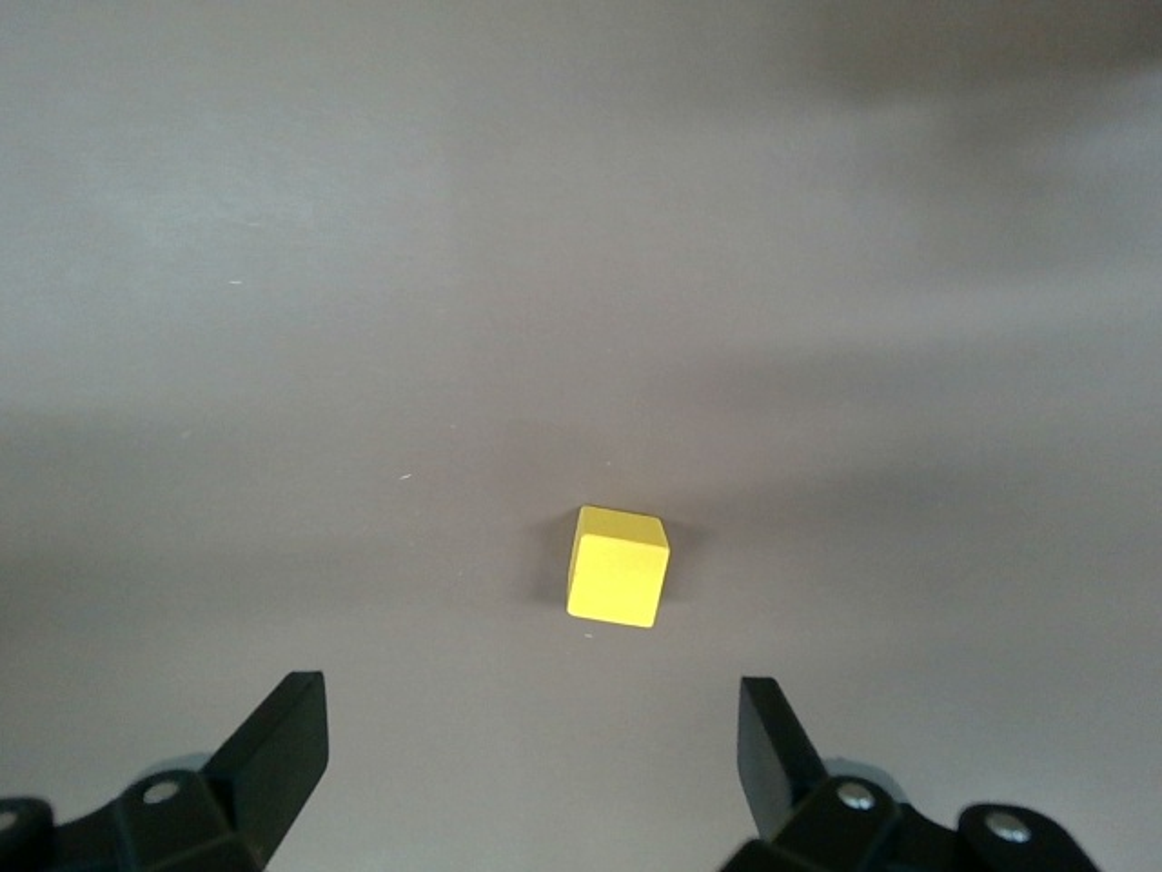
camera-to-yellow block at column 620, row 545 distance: 384 millimetres
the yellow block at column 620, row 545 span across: 50 millimetres
